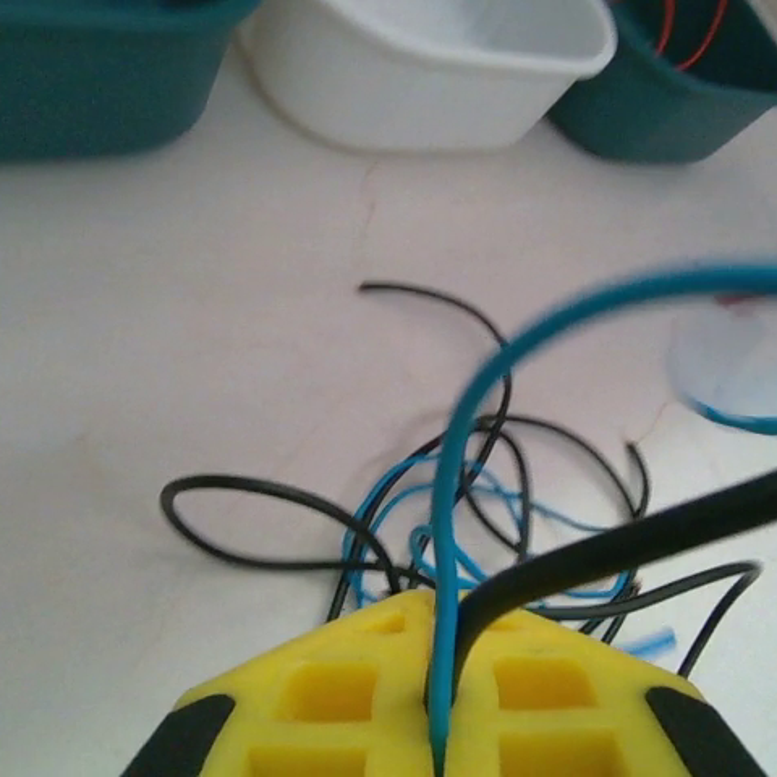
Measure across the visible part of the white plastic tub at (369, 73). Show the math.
Real span ~ 13.7 cm
Edges: (256, 75), (593, 75)
Apparent span = 593 - 256 = 337 px
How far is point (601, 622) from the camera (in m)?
0.22
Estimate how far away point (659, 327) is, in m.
0.31
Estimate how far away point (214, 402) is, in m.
0.19
